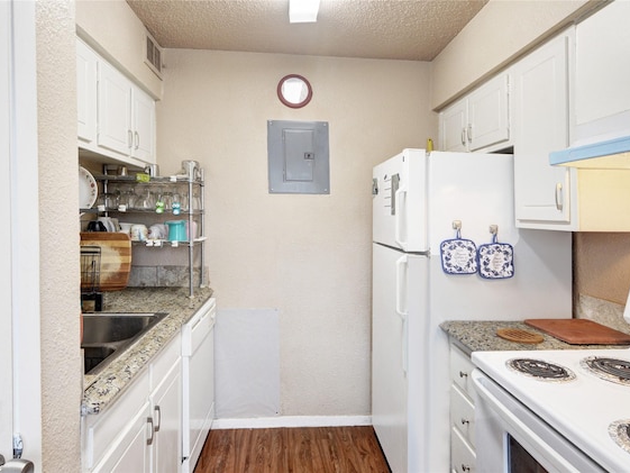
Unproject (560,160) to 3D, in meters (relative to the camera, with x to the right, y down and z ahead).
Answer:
(0.84, -0.26, 1.25)

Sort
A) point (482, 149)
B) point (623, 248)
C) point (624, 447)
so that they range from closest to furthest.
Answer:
point (624, 447), point (623, 248), point (482, 149)

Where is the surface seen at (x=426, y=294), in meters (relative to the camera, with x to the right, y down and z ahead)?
(0.54, 0.28, 1.75)

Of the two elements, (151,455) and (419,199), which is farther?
(419,199)

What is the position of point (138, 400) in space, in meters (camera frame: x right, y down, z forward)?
(-0.62, 0.57, 1.21)

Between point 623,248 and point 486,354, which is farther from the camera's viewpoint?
point 623,248

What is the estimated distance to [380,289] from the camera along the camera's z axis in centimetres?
219

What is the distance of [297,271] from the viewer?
2514 millimetres

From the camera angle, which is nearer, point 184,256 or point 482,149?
point 482,149

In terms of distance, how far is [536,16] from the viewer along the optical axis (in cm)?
155

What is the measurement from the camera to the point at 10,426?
0.57 meters

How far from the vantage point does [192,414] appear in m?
1.85

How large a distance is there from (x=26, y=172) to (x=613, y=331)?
2083 mm

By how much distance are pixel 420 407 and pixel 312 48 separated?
7.36 ft

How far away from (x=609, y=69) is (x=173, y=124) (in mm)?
2296

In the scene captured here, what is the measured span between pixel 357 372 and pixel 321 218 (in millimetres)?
1125

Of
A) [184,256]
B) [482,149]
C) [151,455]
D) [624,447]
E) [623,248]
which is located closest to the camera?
[624,447]

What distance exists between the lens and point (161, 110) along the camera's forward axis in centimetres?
239

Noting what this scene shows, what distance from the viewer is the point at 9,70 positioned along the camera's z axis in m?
0.58

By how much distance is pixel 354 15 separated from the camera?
2012 millimetres

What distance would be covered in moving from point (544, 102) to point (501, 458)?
1.40m

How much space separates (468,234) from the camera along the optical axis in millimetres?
1726

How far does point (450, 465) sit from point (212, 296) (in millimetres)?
1662
